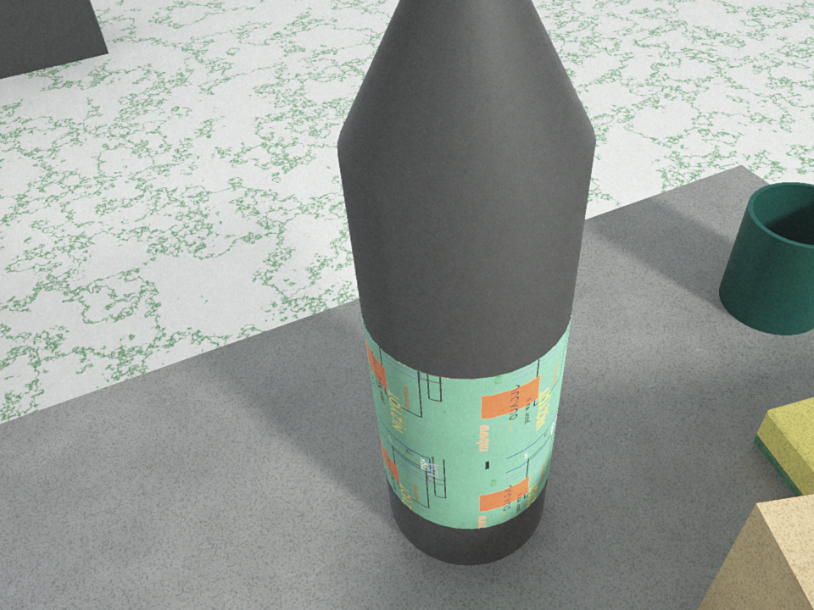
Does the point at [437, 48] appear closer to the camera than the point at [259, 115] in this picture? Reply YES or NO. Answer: YES
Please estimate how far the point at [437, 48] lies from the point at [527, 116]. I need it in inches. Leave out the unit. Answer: 1.3
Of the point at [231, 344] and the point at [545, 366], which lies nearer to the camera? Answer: point at [545, 366]
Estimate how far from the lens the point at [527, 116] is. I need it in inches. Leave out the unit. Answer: 8.2
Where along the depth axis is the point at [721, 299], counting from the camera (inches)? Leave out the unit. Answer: 19.7
